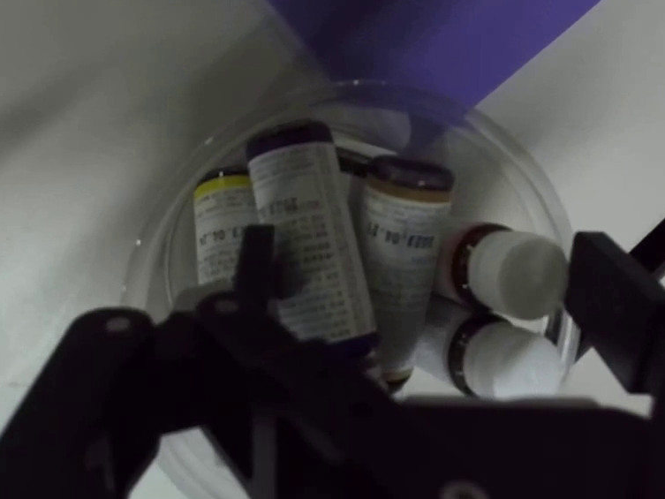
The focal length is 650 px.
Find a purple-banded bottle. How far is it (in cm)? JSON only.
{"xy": [313, 236], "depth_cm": 16.2}
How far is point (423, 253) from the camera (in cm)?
16.9
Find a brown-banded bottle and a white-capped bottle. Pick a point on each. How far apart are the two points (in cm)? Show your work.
Brown-banded bottle: pixel (405, 245), depth: about 16.8 cm
White-capped bottle: pixel (519, 274), depth: about 16.3 cm
Offset in the image plane: about 2.9 cm
Depth offset = 16.8 - 16.3 = 0.5 cm
Total distance = sqrt(offset in the image plane^2 + depth offset^2) = sqrt(2.9^2 + 0.5^2) = 2.9 cm
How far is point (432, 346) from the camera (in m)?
0.18
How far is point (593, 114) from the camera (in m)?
0.25
